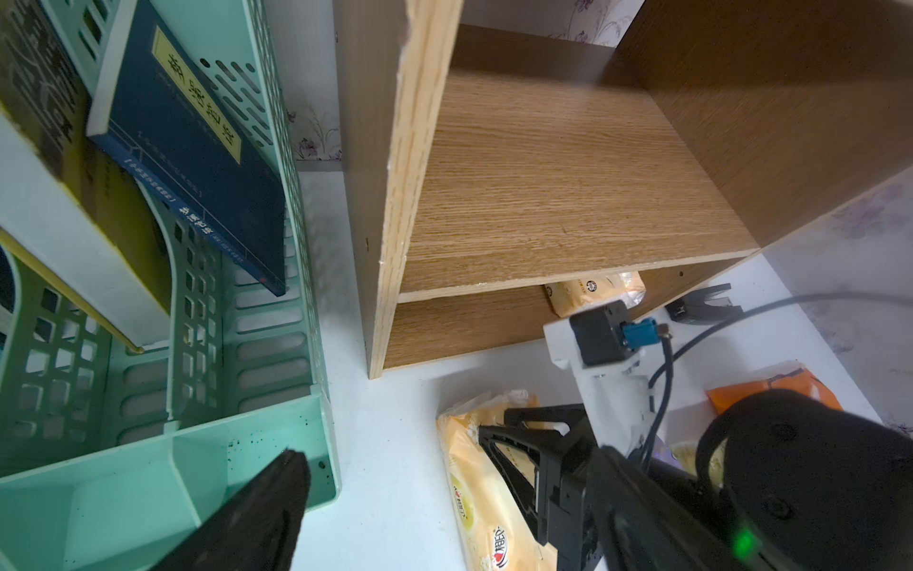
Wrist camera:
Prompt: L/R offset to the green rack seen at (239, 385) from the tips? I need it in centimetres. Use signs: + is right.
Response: -18.6

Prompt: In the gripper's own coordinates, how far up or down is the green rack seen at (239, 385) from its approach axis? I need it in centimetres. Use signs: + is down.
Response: 11.5

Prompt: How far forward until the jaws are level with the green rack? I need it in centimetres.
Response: 15.0

